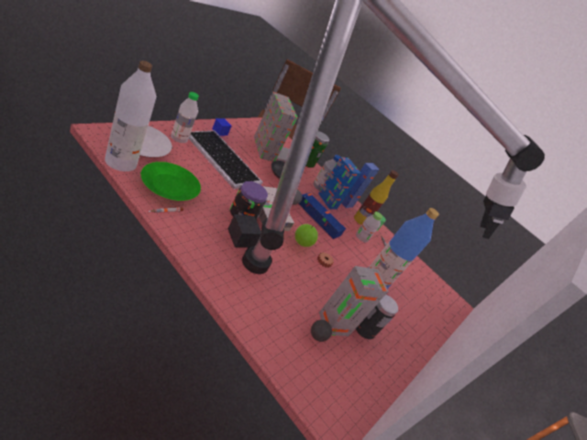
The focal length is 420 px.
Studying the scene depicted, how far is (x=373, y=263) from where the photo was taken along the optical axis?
1296mm

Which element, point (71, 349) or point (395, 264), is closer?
point (395, 264)

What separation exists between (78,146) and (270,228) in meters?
2.04

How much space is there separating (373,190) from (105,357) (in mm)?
1259

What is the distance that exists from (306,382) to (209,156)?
0.82m

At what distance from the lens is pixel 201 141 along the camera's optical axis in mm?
1478

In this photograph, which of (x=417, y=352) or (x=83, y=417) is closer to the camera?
(x=417, y=352)

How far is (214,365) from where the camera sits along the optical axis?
1905 millimetres

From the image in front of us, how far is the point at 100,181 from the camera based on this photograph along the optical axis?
8.042 feet

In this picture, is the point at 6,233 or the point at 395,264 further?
the point at 6,233

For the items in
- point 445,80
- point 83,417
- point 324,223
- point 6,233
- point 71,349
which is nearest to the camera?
point 445,80

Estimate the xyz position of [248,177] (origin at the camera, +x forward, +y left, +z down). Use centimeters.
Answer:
(143.8, 15.4, -14.5)

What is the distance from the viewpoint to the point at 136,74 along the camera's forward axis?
1.06m

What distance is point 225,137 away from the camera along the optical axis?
160.2 cm

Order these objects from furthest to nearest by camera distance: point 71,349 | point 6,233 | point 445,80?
point 6,233
point 71,349
point 445,80

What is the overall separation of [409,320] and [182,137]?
94.3 cm

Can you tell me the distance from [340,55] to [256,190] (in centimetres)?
53.3

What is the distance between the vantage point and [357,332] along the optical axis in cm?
114.3

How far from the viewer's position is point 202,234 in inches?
45.61

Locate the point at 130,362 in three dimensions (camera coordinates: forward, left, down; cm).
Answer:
(174.7, 67.3, 58.9)

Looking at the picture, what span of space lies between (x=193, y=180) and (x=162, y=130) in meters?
0.28

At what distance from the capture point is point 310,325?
1085 mm

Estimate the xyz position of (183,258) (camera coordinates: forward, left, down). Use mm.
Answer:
(1063, 276, 98)
